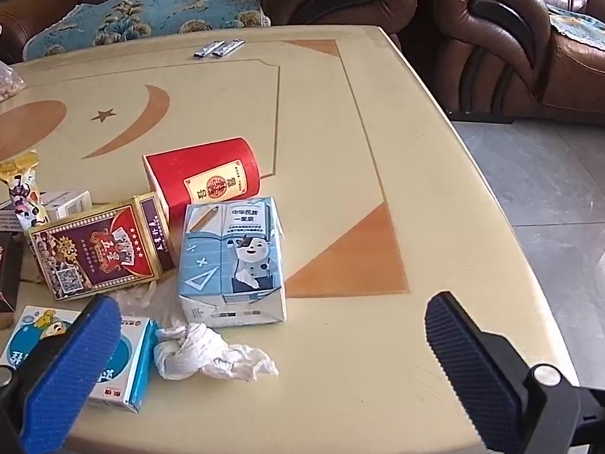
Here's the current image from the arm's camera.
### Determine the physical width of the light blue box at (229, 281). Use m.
0.064m

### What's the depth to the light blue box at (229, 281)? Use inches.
8.7in

